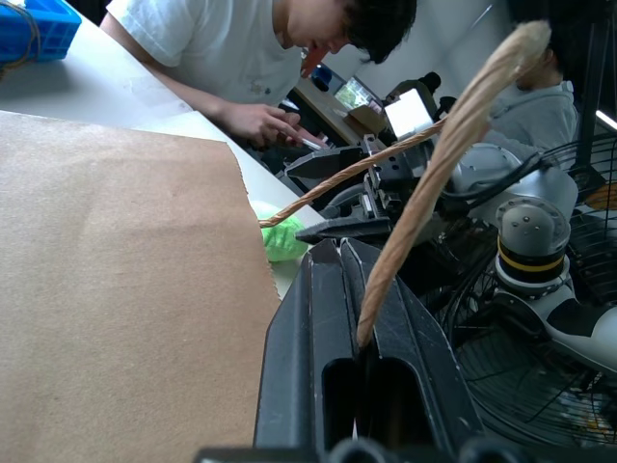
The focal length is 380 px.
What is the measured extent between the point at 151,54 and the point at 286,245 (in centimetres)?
50.6

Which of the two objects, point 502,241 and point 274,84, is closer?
point 502,241

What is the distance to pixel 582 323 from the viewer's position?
1.081ft

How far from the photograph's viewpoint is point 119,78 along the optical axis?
50.4 centimetres

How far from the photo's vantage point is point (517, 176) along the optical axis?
30.0cm

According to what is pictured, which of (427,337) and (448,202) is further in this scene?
(448,202)

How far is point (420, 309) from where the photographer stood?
69 mm

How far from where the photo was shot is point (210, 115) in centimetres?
72.3

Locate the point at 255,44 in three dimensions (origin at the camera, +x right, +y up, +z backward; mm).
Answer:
(-106, 386, -775)

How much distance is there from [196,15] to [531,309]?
0.697m

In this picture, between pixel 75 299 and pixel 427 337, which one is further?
pixel 75 299

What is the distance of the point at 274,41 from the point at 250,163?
0.321 meters

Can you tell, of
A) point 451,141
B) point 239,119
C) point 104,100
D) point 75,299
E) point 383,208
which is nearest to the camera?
point 451,141

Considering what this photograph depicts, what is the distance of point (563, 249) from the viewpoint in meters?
0.318

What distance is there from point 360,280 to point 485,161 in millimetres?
279

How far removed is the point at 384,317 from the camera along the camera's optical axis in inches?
2.54

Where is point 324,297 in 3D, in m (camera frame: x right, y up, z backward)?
(0.003, -0.012, -0.068)

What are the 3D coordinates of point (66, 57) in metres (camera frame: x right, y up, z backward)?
(-0.283, 0.206, -0.440)

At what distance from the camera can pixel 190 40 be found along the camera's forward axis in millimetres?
711

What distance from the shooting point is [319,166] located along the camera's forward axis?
31.7cm

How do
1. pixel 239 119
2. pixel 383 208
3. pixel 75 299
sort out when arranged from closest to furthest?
pixel 75 299
pixel 383 208
pixel 239 119

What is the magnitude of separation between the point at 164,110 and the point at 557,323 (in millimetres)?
540
